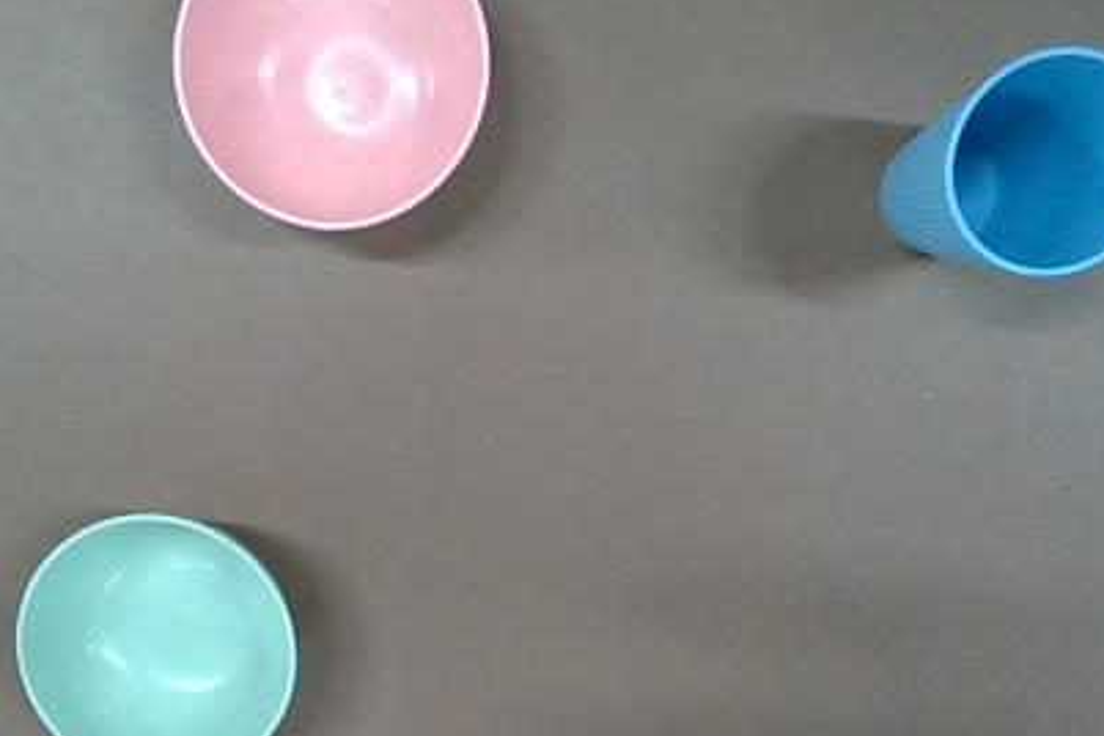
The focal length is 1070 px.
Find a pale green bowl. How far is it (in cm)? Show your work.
Location: (157, 652)
Edge pixels: (17, 649), (295, 649)
Apparent span = 295 − 17 = 278 px
Real span ≈ 13.7 cm
Distance from the camera = focal length × real span ÷ apparent span = 1070 × 13.7 ÷ 278 = 52.7 cm
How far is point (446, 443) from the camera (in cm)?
53.3
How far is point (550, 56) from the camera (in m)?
0.49
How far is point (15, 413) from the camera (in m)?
0.54
